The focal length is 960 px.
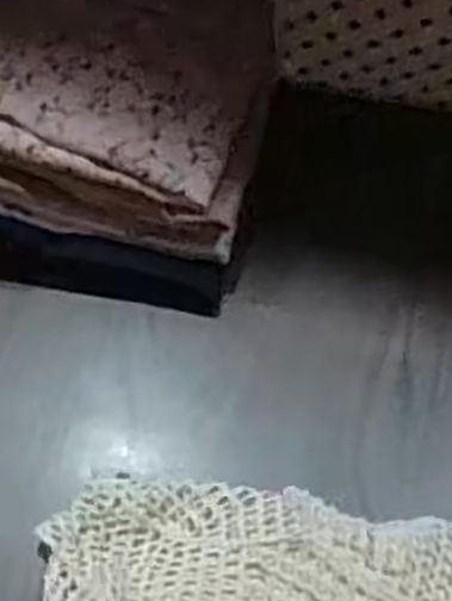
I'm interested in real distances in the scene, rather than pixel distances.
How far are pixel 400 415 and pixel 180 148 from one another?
0.788 feet

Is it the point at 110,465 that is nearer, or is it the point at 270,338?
the point at 110,465

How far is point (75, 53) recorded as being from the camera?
67.2 cm

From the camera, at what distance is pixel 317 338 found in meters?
0.719

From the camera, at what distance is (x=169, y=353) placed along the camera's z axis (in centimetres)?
69.6

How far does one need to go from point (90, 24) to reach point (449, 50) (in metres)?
0.433

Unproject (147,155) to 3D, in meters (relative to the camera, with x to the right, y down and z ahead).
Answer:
(-0.054, -0.098, 0.660)

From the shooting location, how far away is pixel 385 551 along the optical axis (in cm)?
57.9

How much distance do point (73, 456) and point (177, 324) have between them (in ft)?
0.423

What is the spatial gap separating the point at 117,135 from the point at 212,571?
0.298 m

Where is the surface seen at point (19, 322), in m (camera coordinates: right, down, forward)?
(-0.152, 0.016, 0.696)

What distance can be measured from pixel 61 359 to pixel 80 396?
3.3 cm

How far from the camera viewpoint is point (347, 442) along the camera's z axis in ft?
2.190

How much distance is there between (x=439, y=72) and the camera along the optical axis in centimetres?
101.5

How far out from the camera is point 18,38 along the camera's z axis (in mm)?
670

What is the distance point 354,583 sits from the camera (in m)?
0.567

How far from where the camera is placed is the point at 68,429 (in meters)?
0.657

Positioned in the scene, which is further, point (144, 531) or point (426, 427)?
point (426, 427)

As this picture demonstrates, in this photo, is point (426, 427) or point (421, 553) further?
point (426, 427)

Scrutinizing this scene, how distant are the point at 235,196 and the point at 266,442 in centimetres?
17.6

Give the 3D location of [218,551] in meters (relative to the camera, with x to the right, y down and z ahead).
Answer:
(-0.004, 0.156, 0.585)
